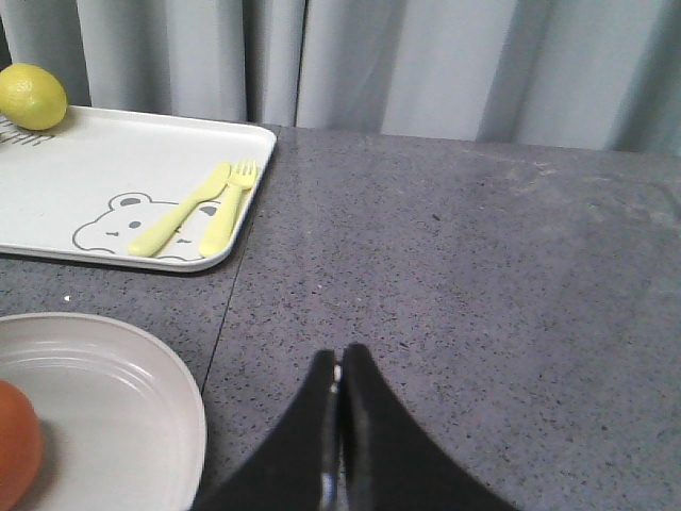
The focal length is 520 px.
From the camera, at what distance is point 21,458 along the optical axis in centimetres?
22.9

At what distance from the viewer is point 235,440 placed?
0.287 m

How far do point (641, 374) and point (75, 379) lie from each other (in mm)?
357

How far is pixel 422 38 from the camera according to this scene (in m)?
0.616

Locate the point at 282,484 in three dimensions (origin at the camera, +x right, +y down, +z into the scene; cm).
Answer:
(-0.7, 3.0, 6.6)

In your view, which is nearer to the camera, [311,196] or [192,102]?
[311,196]

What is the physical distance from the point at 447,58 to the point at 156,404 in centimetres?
50.5

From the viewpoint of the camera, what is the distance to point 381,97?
665 millimetres

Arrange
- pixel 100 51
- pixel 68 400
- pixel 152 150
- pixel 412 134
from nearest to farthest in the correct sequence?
pixel 68 400 < pixel 152 150 < pixel 100 51 < pixel 412 134

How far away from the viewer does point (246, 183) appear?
49.7cm

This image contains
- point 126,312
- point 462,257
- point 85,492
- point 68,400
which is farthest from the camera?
point 462,257

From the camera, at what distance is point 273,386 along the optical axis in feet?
1.042

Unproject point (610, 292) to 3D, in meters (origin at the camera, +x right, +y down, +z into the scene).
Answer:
(0.218, 0.039, 0.422)

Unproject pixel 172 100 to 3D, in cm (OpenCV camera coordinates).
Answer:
(-20.7, -17.9, 66.3)

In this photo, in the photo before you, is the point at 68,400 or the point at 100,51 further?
the point at 100,51

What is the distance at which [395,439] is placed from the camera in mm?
77

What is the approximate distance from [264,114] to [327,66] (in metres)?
0.100

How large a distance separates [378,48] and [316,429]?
0.612 meters

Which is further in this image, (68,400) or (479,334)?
(479,334)

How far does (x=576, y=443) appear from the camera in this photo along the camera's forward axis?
30.2 cm

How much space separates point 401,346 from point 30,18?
56.8 cm

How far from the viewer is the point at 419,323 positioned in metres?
0.374

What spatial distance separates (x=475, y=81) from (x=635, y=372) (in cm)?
39.1
